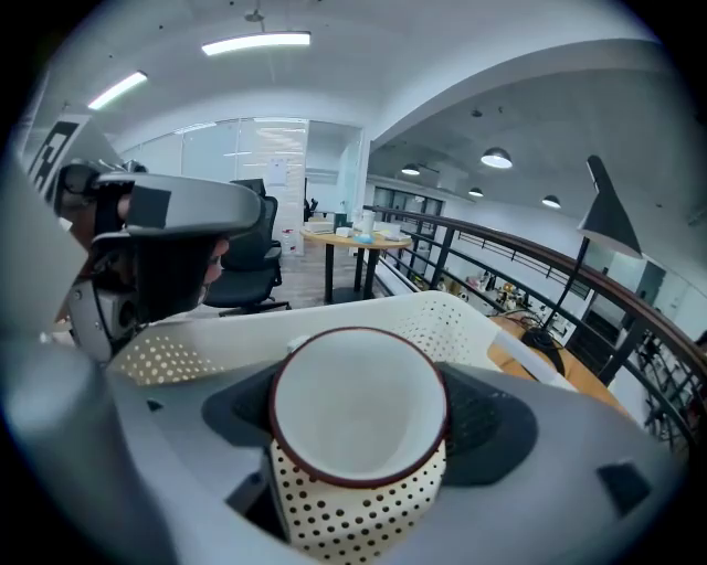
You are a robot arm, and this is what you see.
the surface at x=318, y=199 to the surface at x=286, y=241 dist - 2.55 metres.
the surface at x=409, y=171 to the surface at x=398, y=144 dist - 1.18 metres.
the surface at x=432, y=132 to the surface at x=410, y=316 dist - 5.10 metres.
estimated depth of the surface at x=286, y=241 - 2.67 metres.
the surface at x=380, y=287 range from camera - 2.11 metres.
nearest pick (the surface at x=409, y=171, the surface at x=410, y=316) - The surface at x=410, y=316.
farther from camera (the surface at x=398, y=144 vs the surface at x=432, y=132) - The surface at x=398, y=144.
the surface at x=318, y=199 depth estimate - 4.54 metres.
